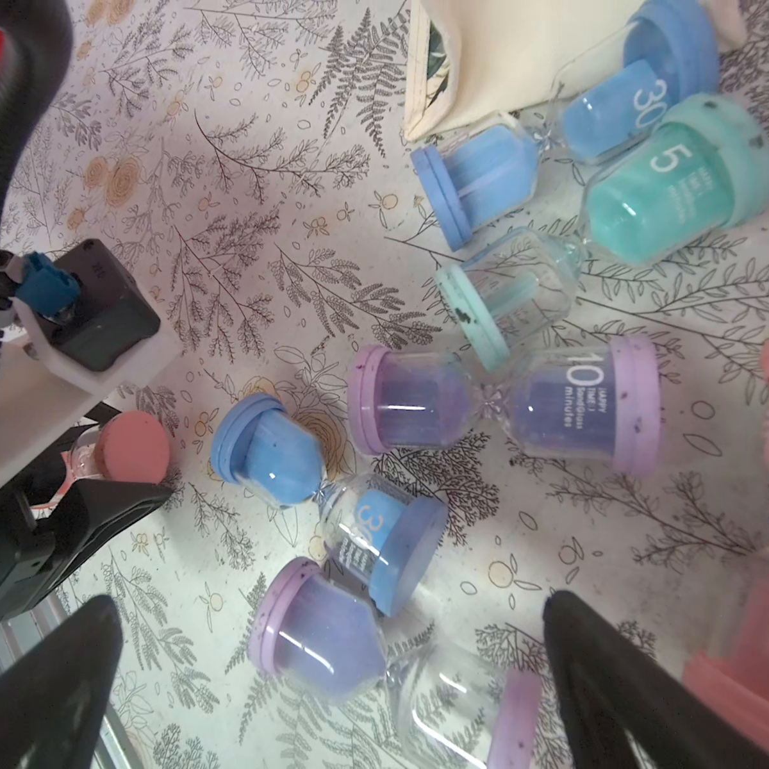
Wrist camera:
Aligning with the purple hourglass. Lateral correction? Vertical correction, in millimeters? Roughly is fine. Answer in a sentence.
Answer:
For a straight-on approach to the purple hourglass, shift the end effector 4 millimetres to the left and 69 millimetres down.
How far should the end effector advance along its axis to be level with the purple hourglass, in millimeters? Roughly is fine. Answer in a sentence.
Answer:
Along the tool axis, the purple hourglass sits beyond the tool tip by 45 millimetres.
